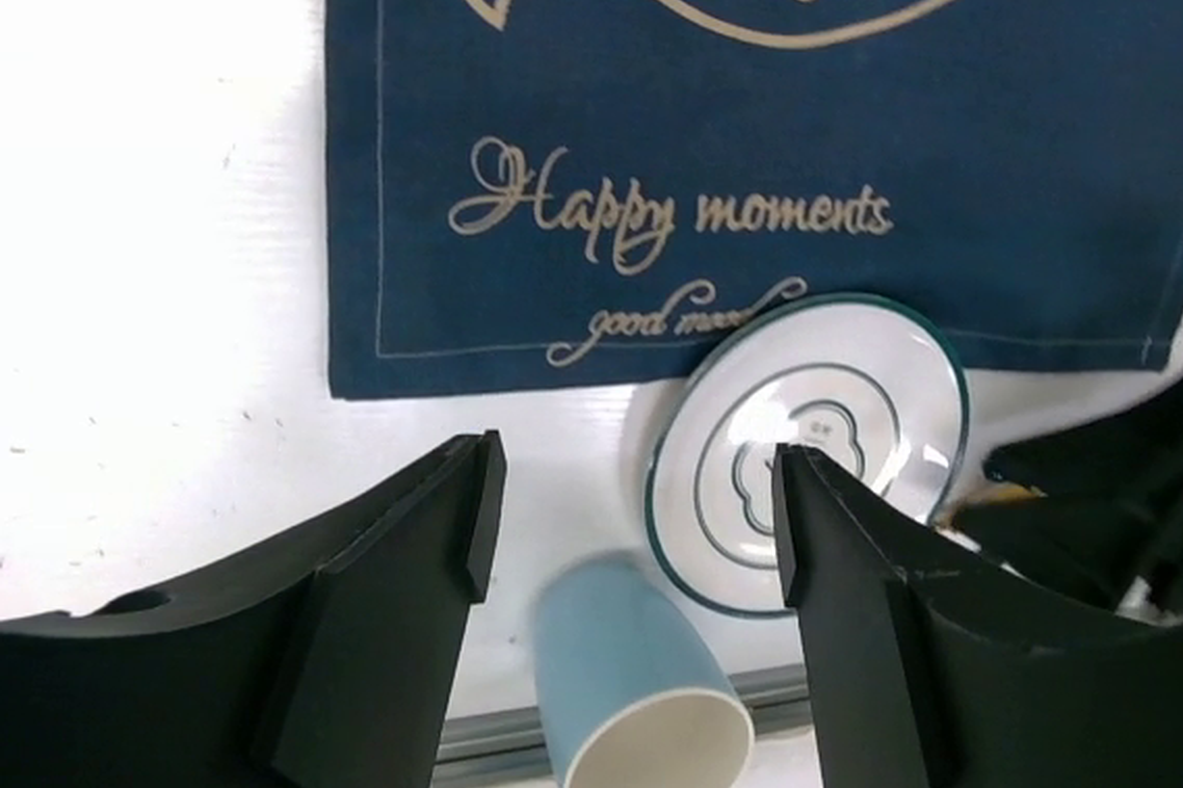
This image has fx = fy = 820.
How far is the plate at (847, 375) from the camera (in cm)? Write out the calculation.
Real size ~ 18.0 cm
Edges: (652, 543), (949, 351)
Size in the image = sqrt((949 - 652)**2 + (543 - 351)**2) = 354 px
Depth = focal length * real size / size in the image = 820 * 18.0 / 354 = 41.7 cm
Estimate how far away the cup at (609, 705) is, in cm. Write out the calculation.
Real size ~ 7.9 cm
Edges: (541, 721), (728, 680)
Size in the image = sqrt((728 - 541)**2 + (721 - 680)**2) = 191 px
Depth = focal length * real size / size in the image = 820 * 7.9 / 191 = 33.9 cm
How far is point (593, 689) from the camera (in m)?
0.327
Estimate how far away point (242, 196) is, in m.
0.285
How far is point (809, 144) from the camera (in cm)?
35.1
